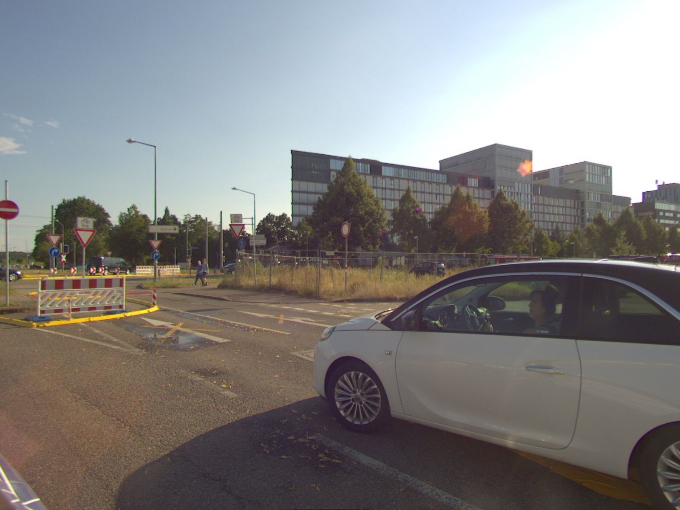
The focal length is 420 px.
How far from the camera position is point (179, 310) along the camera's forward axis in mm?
14222

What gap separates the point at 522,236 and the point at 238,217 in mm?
60886

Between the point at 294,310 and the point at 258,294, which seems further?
the point at 258,294

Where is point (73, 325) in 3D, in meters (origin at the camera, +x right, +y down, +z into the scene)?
(-6.64, 1.70, 10.48)

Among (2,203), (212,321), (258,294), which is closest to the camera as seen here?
(212,321)

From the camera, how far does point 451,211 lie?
64.3m

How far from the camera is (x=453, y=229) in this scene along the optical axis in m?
62.6

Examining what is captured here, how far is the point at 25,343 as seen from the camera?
8.08m

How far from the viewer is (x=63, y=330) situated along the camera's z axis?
963cm

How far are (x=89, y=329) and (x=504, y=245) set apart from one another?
67.5 meters

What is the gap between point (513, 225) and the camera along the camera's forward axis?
6733cm

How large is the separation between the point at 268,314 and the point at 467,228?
53.3 m

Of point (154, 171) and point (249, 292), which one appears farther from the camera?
point (154, 171)

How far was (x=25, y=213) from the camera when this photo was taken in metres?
13.0

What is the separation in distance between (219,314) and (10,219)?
6884 mm

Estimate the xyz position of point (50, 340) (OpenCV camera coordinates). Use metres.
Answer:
(-5.79, 1.65, 8.40)

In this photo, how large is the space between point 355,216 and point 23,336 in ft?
141

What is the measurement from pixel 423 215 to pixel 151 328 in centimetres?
5247

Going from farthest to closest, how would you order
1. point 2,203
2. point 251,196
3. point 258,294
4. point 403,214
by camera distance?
1. point 403,214
2. point 251,196
3. point 258,294
4. point 2,203

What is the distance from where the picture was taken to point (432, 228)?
65.6 metres

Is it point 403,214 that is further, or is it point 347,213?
point 403,214

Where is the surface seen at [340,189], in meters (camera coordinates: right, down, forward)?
(0.03, -7.95, 52.80)

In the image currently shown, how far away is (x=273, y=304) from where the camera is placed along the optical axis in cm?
1653
